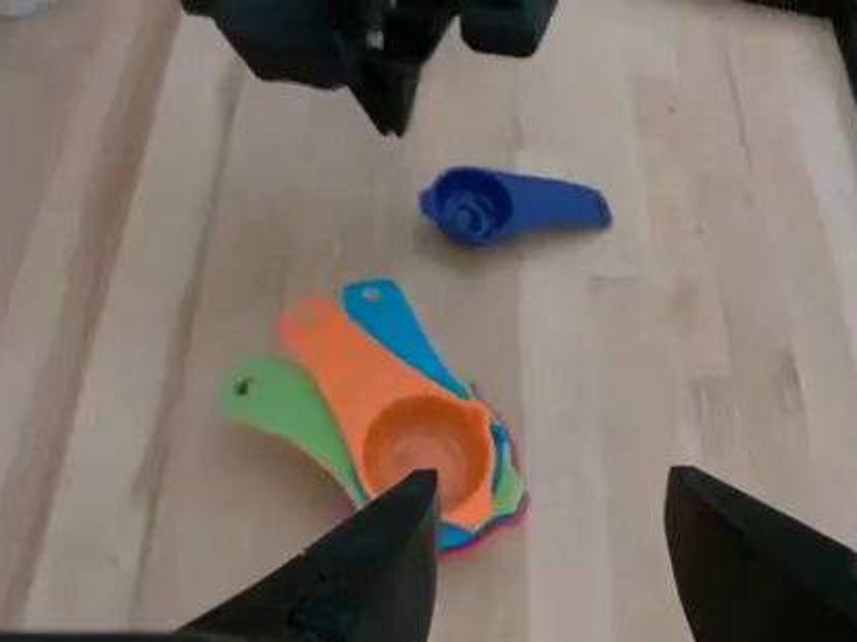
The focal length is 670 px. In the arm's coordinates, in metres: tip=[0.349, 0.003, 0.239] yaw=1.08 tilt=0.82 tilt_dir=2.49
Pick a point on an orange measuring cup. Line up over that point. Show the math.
Orange measuring cup: pixel (409, 426)
Going straight down, the gripper lands at: (417, 629)
Offset right in the picture ≈ -0.013 m
Offset up in the picture ≈ 0.082 m
Picture right, in the arm's axes = (cos(yaw), sin(yaw)) = (cos(1.08), sin(1.08)) = (0.471, 0.882)
Picture up, in the arm's axes = (-sin(yaw), cos(yaw)) = (-0.882, 0.471)
Move = offset right · picture right + offset up · picture up = -0.013 · (0.471, 0.882) + 0.082 · (-0.882, 0.471) = (-0.078, 0.027) m
New position = tip + move = (0.349, 0.003) + (-0.078, 0.027) = (0.271, 0.030) m
Distance to move = √((-0.078)² + 0.027²) = 0.083 m
Lined up before moving (within 0.02 m)? 0.083 ≥ 0.02, so no
